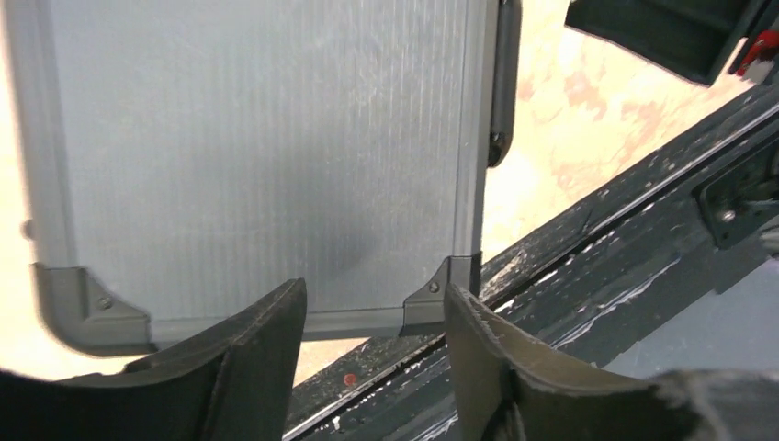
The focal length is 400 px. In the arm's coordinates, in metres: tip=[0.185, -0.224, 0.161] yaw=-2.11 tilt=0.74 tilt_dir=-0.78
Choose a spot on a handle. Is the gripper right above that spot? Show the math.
Handle: pixel (502, 80)
Spot straight below the gripper: (356, 258)
Offset right in the image ≈ 0.114 m
Offset up in the image ≈ 0.108 m
Image right, in the arm's axes = (cos(yaw), sin(yaw)) = (cos(-2.11), sin(-2.11)) = (-0.513, -0.858)
Image up, in the arm's axes = (-sin(yaw), cos(yaw)) = (0.858, -0.513)
Move = offset right · image right + offset up · image up = 0.114 · (-0.513, -0.858) + 0.108 · (0.858, -0.513) = (0.034, -0.153) m
Goal = tip + move = (0.185, -0.224) + (0.034, -0.153) = (0.219, -0.377) m
Distance to move = √(0.034² + (-0.153)²) = 0.157 m
Lined up (within 0.02 m)? 0.157 ≥ 0.02, so no
